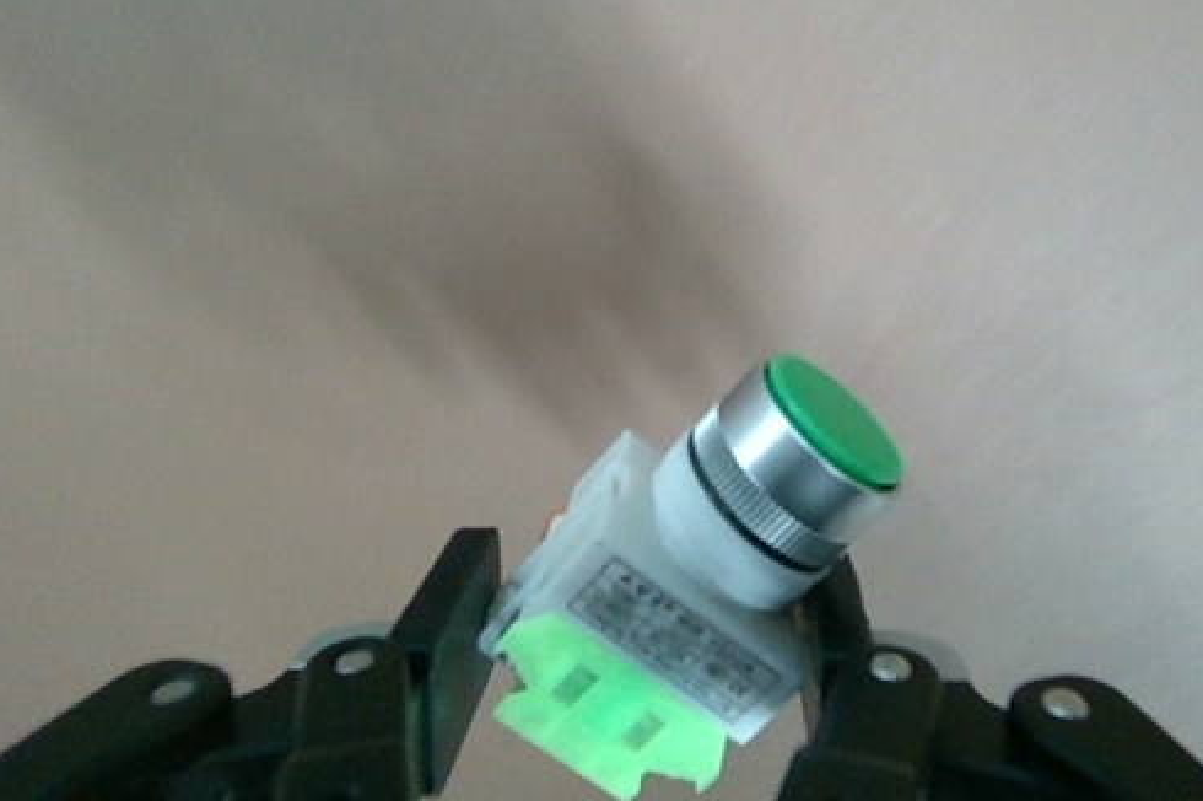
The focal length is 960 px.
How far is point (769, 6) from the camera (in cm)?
19.3
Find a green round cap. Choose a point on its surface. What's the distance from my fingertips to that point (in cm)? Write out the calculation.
Where the fingertips would meet: pixel (647, 621), depth ≈ 16.4 cm
Green round cap: pixel (816, 404), depth ≈ 12.9 cm
Forward = object depth - fingertip depth = 12.9 - 16.4 = -3.5 cm
Right of the fingertips ≈ 2.5 cm
Down from the fingertips ≈ -4.3 cm
Straight-line distance = √(forward² + right² + down²) = √((-3.5)² + 2.5² + (-4.3)²) = 6.1 cm
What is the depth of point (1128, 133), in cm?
19.5
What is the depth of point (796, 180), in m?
0.20
